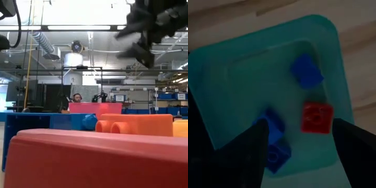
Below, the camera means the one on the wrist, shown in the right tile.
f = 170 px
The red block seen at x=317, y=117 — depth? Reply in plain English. Estimated at 0.192 m.
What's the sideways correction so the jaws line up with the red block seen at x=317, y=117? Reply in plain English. Just about 0.024 m to the right.
